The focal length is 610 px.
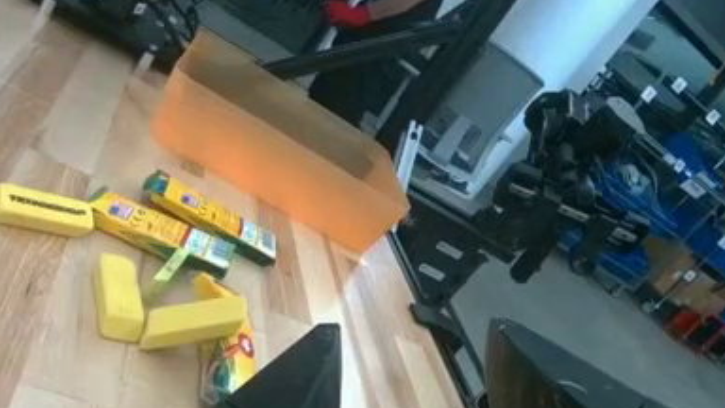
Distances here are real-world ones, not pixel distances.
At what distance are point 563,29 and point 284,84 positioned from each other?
3.411 m

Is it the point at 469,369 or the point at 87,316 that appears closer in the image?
the point at 87,316

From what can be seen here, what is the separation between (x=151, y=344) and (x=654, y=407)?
11.91 inches

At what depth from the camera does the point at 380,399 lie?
1.417 ft

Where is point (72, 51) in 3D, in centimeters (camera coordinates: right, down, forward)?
(-28.2, -14.7, 60.1)

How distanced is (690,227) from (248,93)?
4852 mm

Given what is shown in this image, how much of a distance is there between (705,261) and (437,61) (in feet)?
15.593

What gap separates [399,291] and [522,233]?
361 mm

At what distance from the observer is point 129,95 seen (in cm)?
60.1

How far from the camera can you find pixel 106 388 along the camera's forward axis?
29.7 centimetres

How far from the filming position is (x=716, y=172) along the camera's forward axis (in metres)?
4.640

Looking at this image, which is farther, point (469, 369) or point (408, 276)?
point (408, 276)

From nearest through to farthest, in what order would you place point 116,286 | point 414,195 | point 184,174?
point 116,286 < point 184,174 < point 414,195

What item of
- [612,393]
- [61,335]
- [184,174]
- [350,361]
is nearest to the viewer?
[612,393]

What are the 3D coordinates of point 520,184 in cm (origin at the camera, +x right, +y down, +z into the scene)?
(23.1, -2.8, 89.7)

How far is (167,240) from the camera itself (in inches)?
15.96

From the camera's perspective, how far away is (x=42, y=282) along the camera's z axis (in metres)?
0.329

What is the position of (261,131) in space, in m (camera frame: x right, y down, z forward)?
(-0.092, -0.065, 0.560)

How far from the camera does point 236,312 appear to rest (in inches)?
13.39

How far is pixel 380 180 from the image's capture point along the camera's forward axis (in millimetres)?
712

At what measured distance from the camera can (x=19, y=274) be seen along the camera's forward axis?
324 millimetres

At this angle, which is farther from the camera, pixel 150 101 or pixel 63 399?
pixel 150 101

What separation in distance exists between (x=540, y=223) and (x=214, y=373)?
67.9 centimetres
